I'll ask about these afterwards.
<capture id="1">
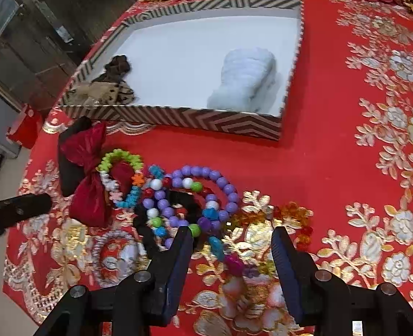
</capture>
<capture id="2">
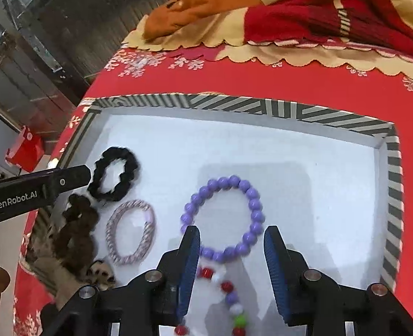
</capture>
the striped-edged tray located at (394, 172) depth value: 11.7 cm
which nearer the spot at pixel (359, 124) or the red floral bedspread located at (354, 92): the spot at pixel (359, 124)
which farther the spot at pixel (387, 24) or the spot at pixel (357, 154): the spot at pixel (387, 24)
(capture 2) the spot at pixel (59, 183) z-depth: 15.0 cm
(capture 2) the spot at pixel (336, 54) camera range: 21.6 cm
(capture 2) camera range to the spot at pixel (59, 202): 23.4 cm
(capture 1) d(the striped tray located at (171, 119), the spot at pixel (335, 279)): 19.4 cm
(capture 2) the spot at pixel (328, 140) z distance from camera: 17.2 cm
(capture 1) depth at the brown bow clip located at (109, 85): 24.6 cm
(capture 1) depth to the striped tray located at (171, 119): 21.8 cm
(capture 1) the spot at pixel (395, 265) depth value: 11.7 cm
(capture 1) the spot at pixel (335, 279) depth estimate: 6.6 cm
